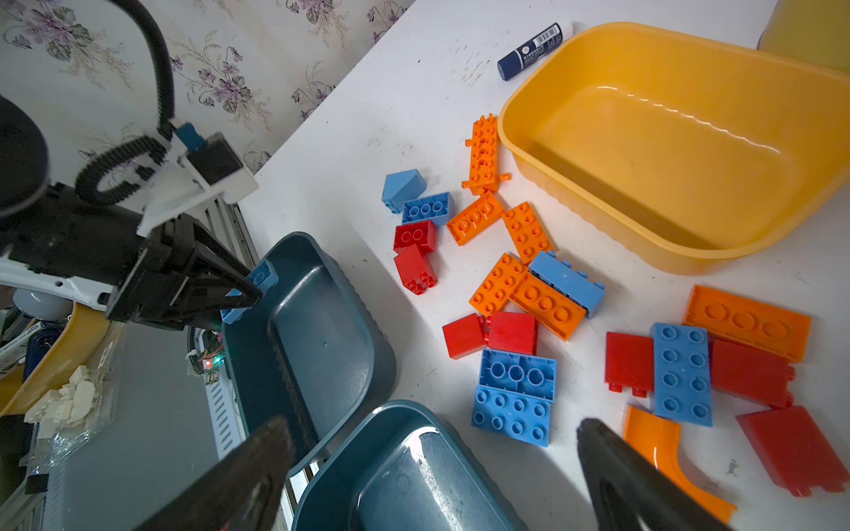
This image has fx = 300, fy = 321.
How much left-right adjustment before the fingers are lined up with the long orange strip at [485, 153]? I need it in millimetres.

73 right

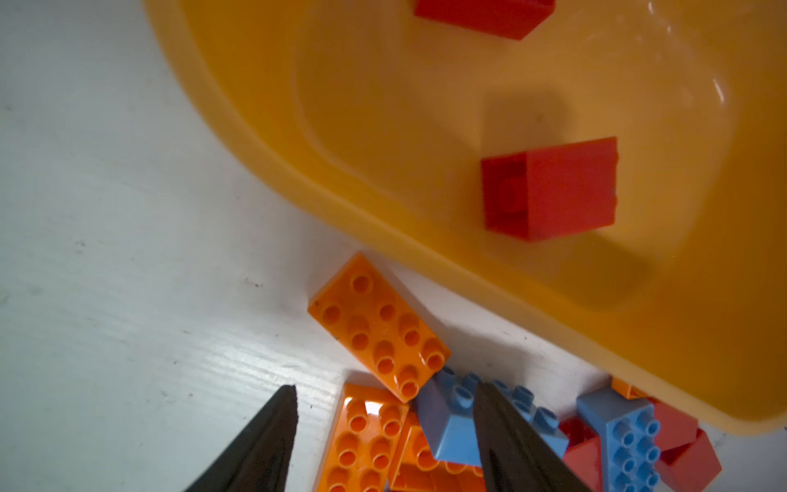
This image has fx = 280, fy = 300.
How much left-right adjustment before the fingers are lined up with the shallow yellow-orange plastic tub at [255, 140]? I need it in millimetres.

24 left

